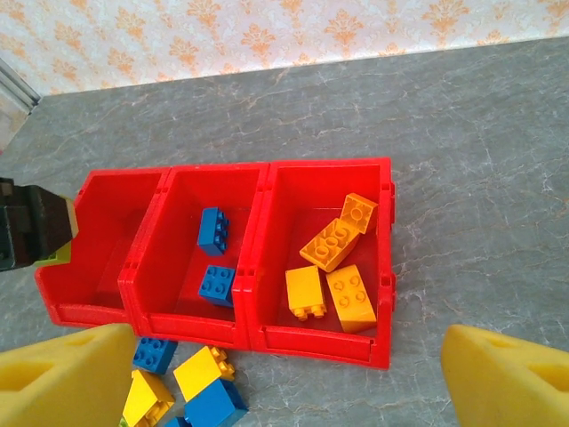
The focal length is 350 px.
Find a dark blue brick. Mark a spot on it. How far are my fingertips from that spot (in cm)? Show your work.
Where the fingertips would meet: at (289, 341), depth ≈ 9.3 cm
Dark blue brick: at (216, 284), depth ≈ 34.5 cm
Ahead = object depth − fingertip depth = 34.5 − 9.3 = 25.2 cm
Right of the fingertips ≈ -7.2 cm
Down from the fingertips ≈ 3.8 cm
Distance = √(ahead² + right² + down²) = √(25.2² + (-7.2)² + 3.8²) = 26.5 cm
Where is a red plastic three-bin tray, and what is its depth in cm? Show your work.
Pixel: (135, 270)
Opposite edges: (215, 165), (215, 344)
Apparent size = 344 − 165 = 179 px
Actual size ≈ 18.4 cm
Depth = focal length × actual size ÷ apparent size = 350 × 18.4 ÷ 179 = 36.0 cm
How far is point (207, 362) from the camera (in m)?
0.316
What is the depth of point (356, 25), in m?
0.523
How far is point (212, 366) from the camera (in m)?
0.313
